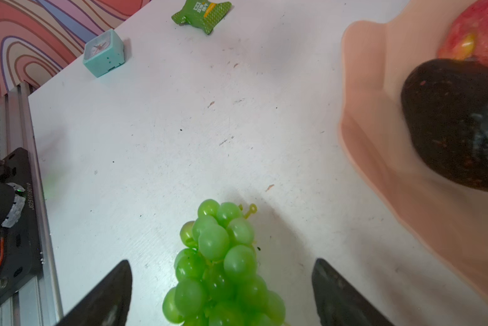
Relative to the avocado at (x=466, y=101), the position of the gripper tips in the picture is lower.
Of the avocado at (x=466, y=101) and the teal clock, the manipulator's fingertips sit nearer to the avocado.
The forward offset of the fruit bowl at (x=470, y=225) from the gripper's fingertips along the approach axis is 3.5 centimetres.
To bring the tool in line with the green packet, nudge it left.
